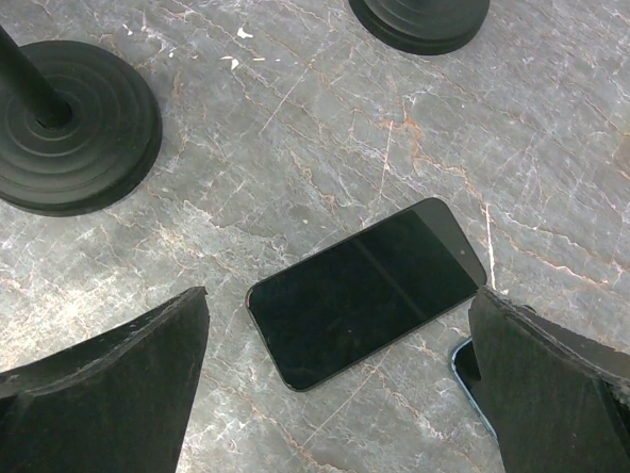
From the viewpoint of this photo, the black phone @ (368, 291) is 0.288m away.
Pixel (423, 444) lies at roughly 0.275m from the camera.
Pixel (282, 336) appears at a camera distance of 0.276m.
In camera coordinates, pixel (96, 141) has a depth of 0.285m.
The Euclidean distance from pixel (423, 444) to the black phone @ (368, 291) measures 0.099m.
